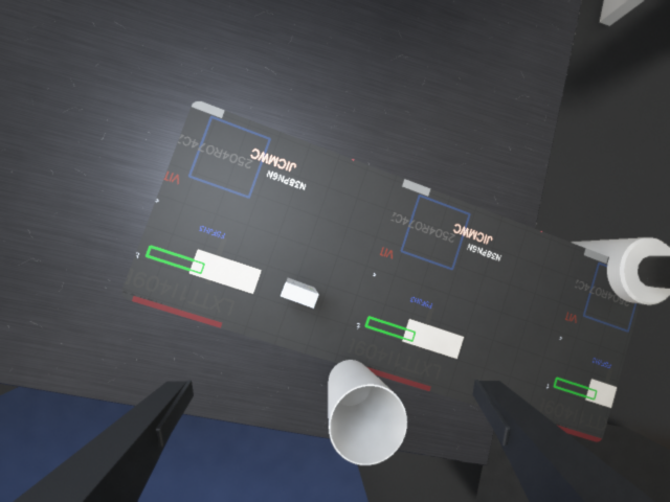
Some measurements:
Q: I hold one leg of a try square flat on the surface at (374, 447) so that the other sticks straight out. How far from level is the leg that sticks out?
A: 5°
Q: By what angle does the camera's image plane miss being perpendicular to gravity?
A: 7°
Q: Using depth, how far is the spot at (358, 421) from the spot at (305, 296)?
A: 15.9 cm
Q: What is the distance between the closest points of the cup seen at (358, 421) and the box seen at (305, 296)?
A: 7.9 cm
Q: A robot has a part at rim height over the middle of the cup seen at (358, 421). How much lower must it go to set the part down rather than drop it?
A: 9.3 cm
